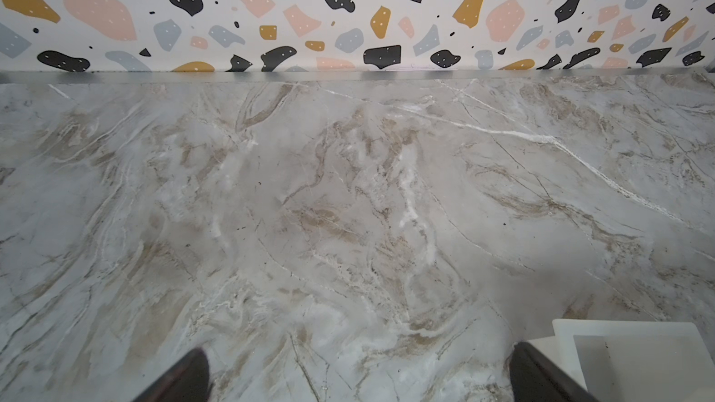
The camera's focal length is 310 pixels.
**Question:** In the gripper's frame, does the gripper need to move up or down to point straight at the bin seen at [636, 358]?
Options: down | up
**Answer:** down

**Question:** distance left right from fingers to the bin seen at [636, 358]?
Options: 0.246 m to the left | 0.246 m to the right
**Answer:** 0.246 m to the right

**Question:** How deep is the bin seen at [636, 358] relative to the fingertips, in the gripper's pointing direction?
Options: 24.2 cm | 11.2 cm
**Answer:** 11.2 cm

